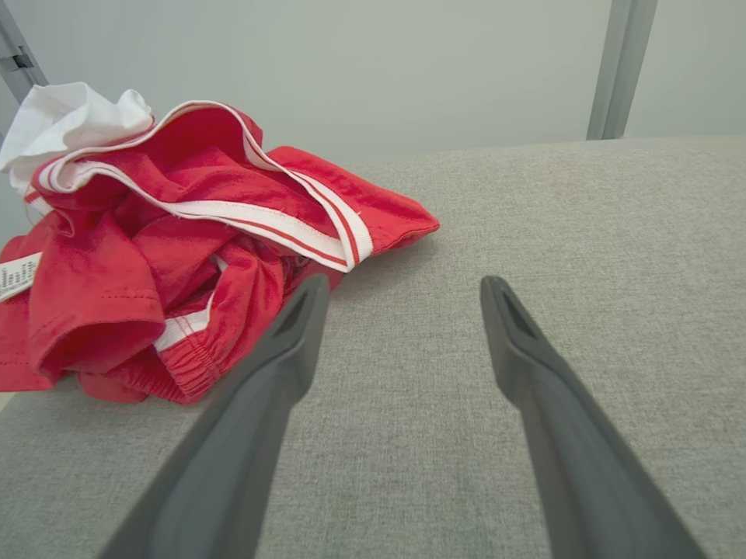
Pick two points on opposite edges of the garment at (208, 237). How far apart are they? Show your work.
Physical span ≈ 16.0 cm
Edge pixels: (196, 400), (219, 103)
Span in the image = sqrt((219 - 196)^2 + (400 - 103)^2) = 298 px
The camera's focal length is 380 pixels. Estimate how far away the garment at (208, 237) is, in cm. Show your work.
Distance = focal length * physical span / span in the image = 380 * 16.0 / 298 = 20.4 cm
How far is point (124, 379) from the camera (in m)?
0.188
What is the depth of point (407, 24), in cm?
59.4
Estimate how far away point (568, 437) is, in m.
0.064
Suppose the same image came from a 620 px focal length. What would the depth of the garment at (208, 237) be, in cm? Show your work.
Distance = focal length * physical span / span in the image = 620 * 16.0 / 298 = 33.3 cm
